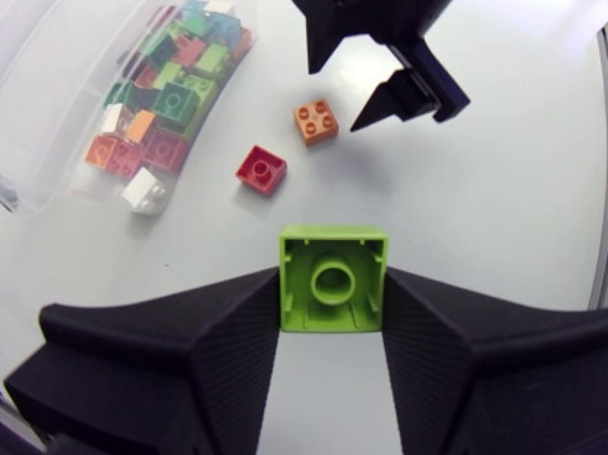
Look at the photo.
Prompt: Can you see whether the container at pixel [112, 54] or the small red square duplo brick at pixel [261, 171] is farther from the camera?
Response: the small red square duplo brick

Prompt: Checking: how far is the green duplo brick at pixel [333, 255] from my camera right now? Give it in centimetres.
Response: 9.5 centimetres

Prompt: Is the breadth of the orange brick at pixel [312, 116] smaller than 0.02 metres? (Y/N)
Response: N

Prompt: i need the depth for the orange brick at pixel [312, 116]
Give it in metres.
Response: 0.292 metres

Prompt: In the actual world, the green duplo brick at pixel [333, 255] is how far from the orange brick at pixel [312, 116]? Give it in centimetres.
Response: 21.4 centimetres

